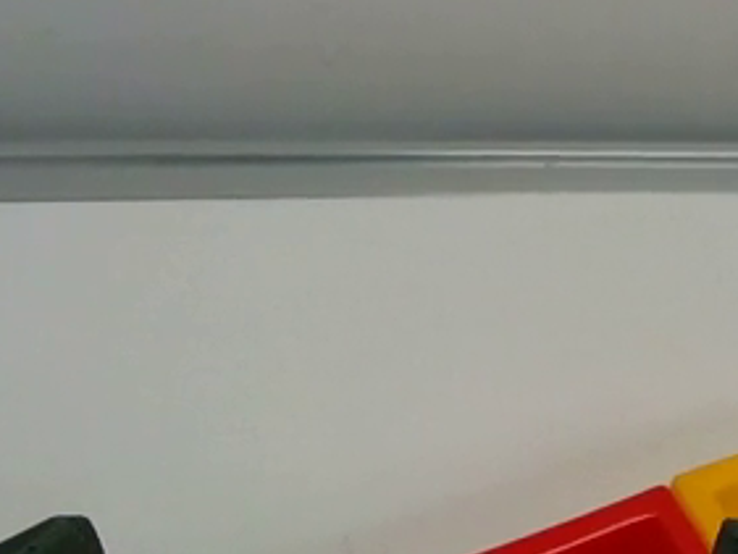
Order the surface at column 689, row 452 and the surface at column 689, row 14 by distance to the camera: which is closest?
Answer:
the surface at column 689, row 452
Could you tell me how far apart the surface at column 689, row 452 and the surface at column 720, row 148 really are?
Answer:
~0.214 m
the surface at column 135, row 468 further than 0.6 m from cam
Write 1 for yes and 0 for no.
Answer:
0
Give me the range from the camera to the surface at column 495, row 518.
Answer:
~0.393 m
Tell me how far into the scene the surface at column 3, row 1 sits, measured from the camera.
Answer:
~0.510 m
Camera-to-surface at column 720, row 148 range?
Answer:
~0.564 m
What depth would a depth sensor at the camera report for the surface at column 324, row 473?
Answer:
~0.404 m
